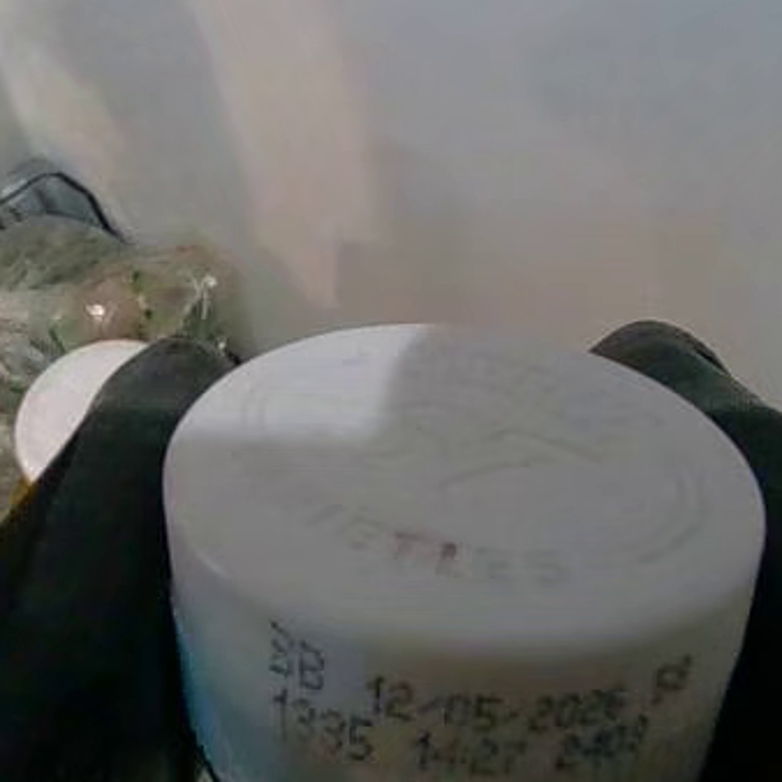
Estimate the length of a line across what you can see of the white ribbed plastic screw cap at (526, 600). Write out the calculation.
True size ≈ 3.6 cm
Endpoints: (174, 600), (748, 600)
Size in the image = 748 − 174 = 574 px
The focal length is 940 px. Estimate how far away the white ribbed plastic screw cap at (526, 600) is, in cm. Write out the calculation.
Depth = focal length × true size ÷ size in the image = 940 × 3.6 ÷ 574 = 5.9 cm
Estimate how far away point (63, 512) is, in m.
0.06
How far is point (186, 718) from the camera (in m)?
0.06
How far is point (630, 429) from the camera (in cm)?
6.8
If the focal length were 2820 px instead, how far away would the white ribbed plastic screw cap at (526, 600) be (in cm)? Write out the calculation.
Depth = focal length × true size ÷ size in the image = 2820 × 3.6 ÷ 574 = 17.7 cm
